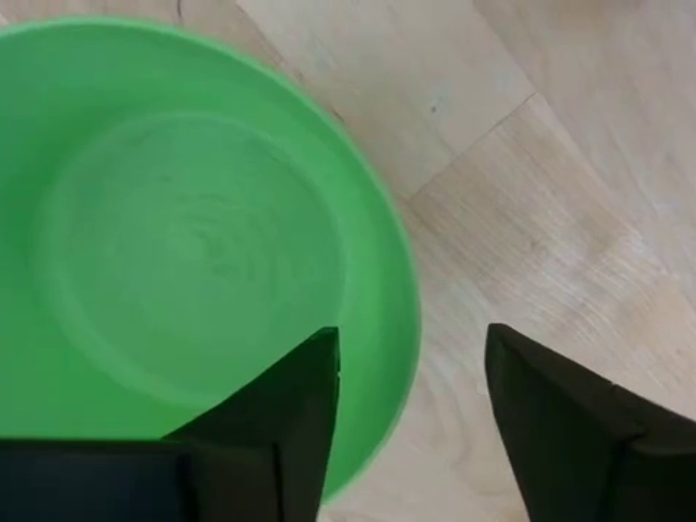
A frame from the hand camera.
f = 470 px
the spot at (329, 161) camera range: 0.12 meters
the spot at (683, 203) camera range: 0.13 meters
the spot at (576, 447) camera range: 0.07 meters
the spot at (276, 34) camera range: 0.12 meters
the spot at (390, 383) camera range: 0.11 meters
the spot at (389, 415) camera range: 0.10 meters
